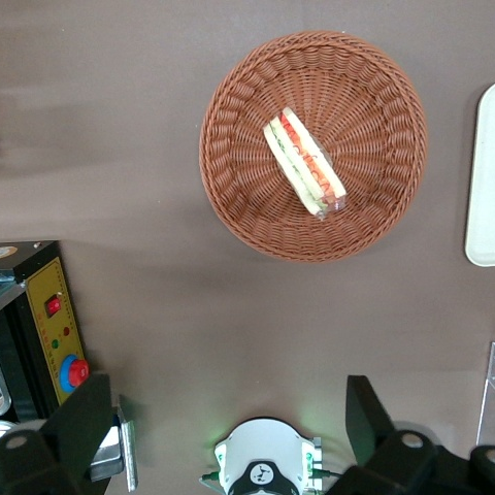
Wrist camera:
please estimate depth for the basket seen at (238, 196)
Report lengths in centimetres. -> Depth: 57.3 cm.
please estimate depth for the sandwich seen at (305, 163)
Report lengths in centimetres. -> Depth: 48.4 cm.
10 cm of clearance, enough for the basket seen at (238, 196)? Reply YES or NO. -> NO
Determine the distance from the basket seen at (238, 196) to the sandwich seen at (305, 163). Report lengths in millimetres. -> Roughly 127 mm.
